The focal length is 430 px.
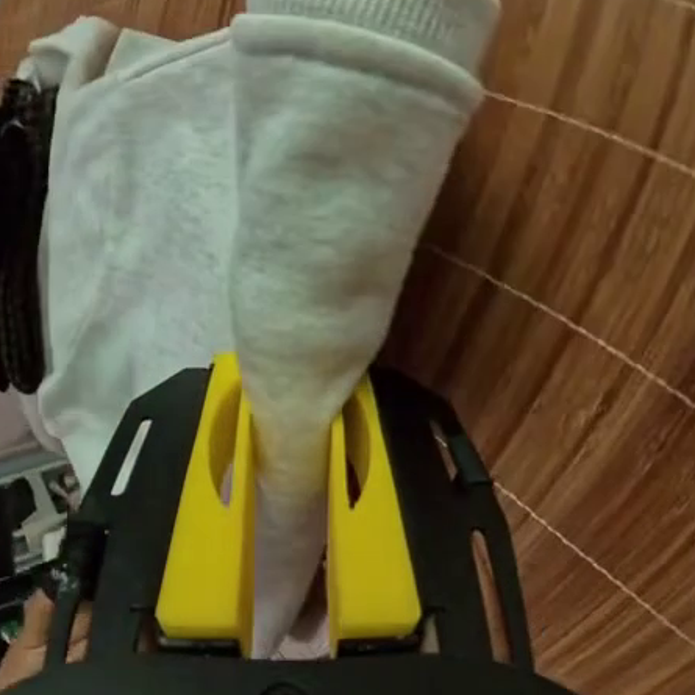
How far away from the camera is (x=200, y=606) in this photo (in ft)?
0.185

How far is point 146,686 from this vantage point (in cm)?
4.0

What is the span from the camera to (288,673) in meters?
0.045

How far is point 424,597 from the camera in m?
0.062

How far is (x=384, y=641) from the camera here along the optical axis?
5.8 centimetres

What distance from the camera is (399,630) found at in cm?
5.8

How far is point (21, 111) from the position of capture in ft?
1.062

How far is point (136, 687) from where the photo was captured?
39 mm
